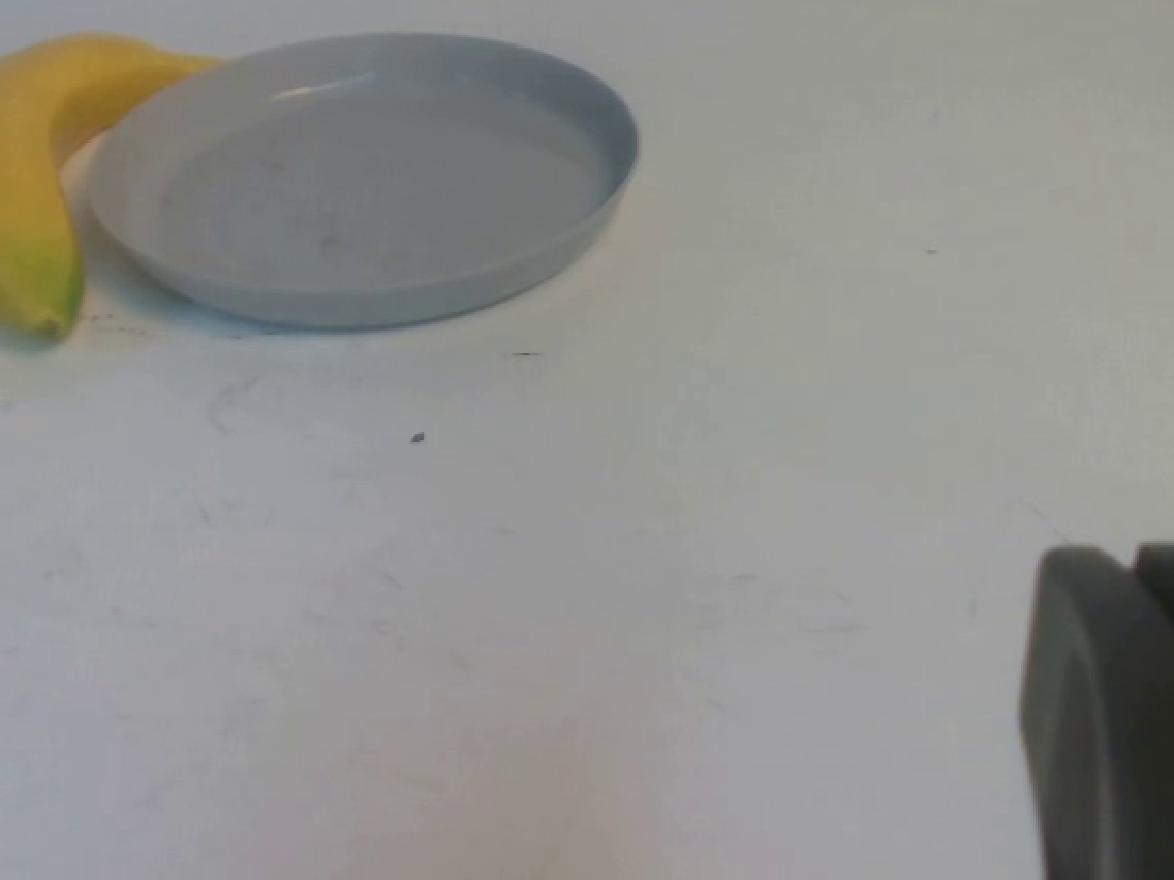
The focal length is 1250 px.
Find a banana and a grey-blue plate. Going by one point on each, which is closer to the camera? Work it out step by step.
Banana: at (52, 158), depth: about 40.5 cm
Grey-blue plate: at (362, 178), depth: about 45.0 cm
Comparison: 40.5 < 45.0
Closer to the camera: banana
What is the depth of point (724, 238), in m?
0.435
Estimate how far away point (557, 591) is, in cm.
30.4
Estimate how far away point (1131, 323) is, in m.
0.400
